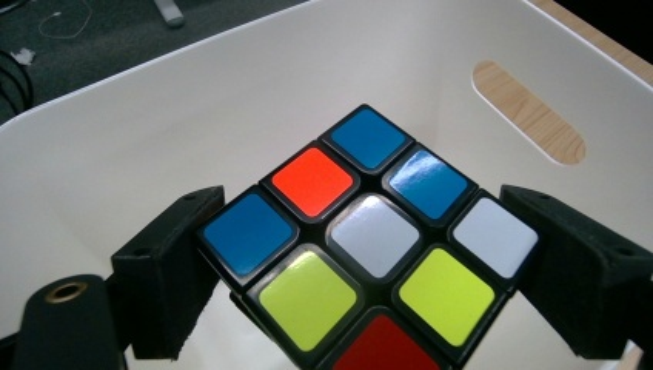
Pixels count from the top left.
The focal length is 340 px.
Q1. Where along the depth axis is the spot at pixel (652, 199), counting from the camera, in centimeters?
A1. 15.8 centimeters

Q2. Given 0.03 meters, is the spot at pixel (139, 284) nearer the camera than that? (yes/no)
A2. No

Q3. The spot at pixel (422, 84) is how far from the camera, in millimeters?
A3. 247 millimeters

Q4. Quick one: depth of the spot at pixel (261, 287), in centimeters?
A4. 7.0 centimeters

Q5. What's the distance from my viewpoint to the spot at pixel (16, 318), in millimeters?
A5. 99 millimeters

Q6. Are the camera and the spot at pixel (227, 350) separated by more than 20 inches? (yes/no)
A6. No

